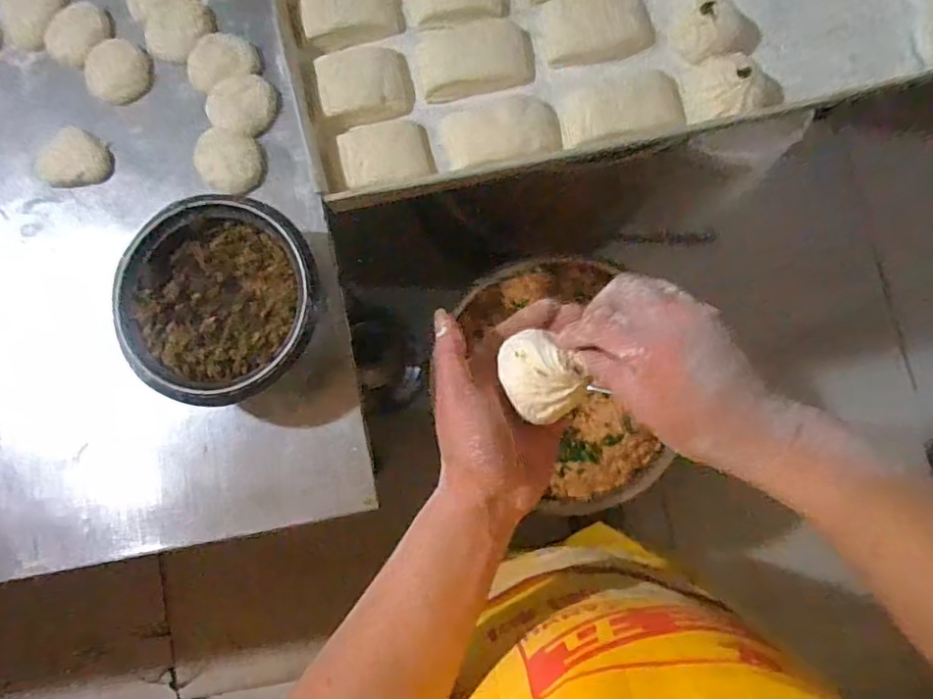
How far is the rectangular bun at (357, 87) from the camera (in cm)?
58.4
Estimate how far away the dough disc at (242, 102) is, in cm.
63.2
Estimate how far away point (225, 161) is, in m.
0.615
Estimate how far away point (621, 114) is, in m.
0.545
